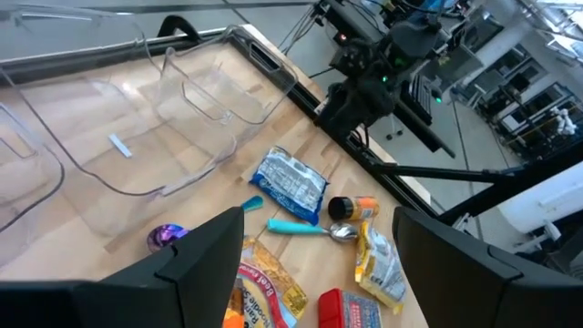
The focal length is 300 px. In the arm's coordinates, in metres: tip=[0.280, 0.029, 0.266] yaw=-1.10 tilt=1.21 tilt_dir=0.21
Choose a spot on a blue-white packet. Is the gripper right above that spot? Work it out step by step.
Blue-white packet: pixel (288, 180)
Spot straight below the gripper: below the picture
Gap right in the picture: about 0.150 m
Gap up in the picture: about 0.283 m
Picture right, in the arm's axes = (cos(yaw), sin(yaw)) = (cos(-1.10), sin(-1.10)) = (0.454, -0.891)
Picture up, in the arm's axes = (-sin(yaw), cos(yaw)) = (0.891, 0.454)
Move = gap right * picture right + gap up * picture up = 0.150 * (0.454, -0.891) + 0.283 * (0.891, 0.454) = (0.320, -0.005) m
New position = tip + move = (0.280, 0.029) + (0.320, -0.005) = (0.600, 0.024) m
Length of the move = sqrt(0.320^2 + (-0.005)^2) = 0.320 m
Lined up (within 0.02 m)? 0.320 >= 0.02, so no
